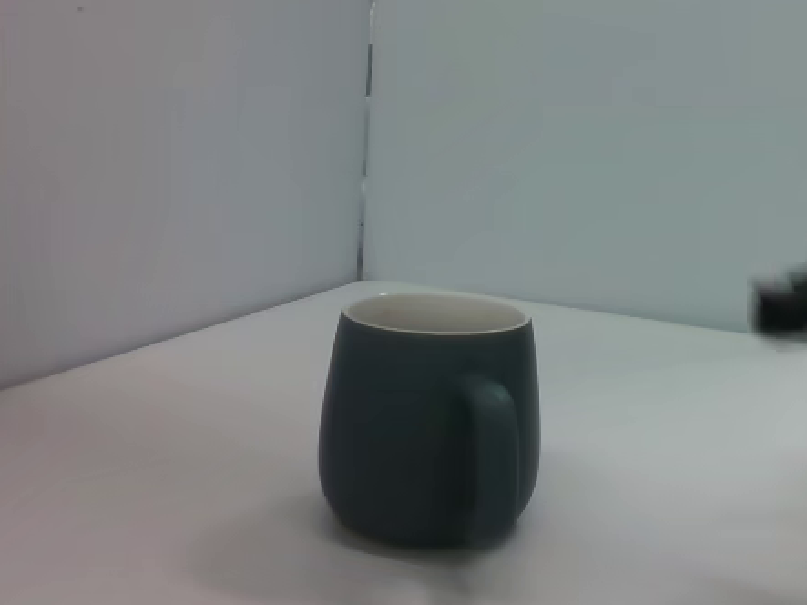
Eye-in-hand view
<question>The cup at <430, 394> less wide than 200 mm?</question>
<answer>Yes.</answer>
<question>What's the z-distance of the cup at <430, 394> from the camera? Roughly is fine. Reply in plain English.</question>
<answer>Close to 442 mm.</answer>
